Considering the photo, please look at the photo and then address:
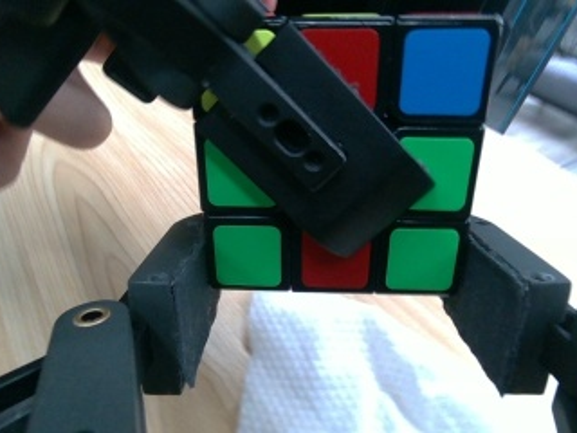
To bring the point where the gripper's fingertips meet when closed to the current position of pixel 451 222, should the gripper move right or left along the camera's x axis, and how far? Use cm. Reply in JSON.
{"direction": "right", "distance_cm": 2.2}

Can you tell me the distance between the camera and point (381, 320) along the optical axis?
199 millimetres

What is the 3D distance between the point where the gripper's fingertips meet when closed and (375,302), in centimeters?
11.1

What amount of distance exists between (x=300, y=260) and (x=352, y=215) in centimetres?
1.8

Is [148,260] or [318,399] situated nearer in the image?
[148,260]

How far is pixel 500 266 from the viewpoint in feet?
0.238

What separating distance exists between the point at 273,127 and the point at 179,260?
3.2cm

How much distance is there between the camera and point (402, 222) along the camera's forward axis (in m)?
0.079

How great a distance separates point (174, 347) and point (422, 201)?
5.5cm

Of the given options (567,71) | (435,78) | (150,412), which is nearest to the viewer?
(435,78)

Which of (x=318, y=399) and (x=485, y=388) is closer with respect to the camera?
(x=318, y=399)

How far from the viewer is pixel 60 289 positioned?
0.567 feet

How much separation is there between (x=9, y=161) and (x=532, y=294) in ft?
0.462

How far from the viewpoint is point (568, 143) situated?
2736 mm

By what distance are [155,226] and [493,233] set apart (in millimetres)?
177

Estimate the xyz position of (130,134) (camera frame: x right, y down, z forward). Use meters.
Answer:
(-0.114, -0.059, 0.285)

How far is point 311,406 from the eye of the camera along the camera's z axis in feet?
0.512

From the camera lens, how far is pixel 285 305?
19.3cm

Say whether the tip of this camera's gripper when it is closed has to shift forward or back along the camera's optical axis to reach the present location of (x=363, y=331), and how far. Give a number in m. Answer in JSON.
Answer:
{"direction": "forward", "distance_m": 0.079}

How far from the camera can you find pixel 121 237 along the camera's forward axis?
0.672ft

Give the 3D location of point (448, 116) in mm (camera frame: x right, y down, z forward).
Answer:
(29, -18, 70)

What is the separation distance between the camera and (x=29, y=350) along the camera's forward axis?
0.149 m

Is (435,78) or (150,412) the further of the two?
(150,412)

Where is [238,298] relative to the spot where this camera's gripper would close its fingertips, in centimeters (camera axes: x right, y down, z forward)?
(-3.5, 3.3, 7.9)

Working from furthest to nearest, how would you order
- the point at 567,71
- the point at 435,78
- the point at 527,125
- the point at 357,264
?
the point at 527,125, the point at 567,71, the point at 357,264, the point at 435,78

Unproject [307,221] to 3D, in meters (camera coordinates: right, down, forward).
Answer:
(0.004, 0.001, 0.075)

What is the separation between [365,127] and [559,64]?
315.8 centimetres
